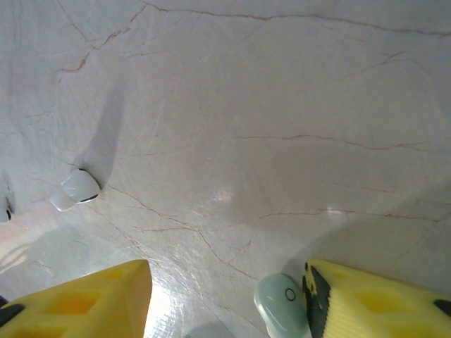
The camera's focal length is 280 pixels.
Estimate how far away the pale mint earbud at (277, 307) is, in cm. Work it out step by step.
Physical size ~ 1.6 cm
Endpoints: (258, 310), (305, 303)
Apparent size = sqrt((305 - 258)**2 + (310 - 303)**2) = 48 px
Depth = focal length * physical size / apparent size = 280 * 1.6 / 48 = 9.3 cm
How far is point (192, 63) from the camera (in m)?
0.092
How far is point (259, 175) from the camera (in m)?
0.092
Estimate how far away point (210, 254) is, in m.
0.117
